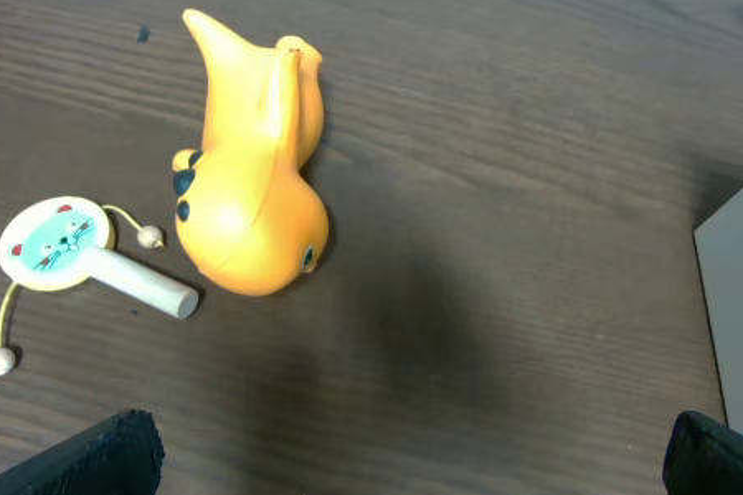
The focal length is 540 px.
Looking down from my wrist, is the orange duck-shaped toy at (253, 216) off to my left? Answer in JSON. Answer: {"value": true}
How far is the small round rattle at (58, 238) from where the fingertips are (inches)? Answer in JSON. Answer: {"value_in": 9.4}
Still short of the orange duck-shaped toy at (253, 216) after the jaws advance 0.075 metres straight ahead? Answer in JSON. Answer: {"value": true}
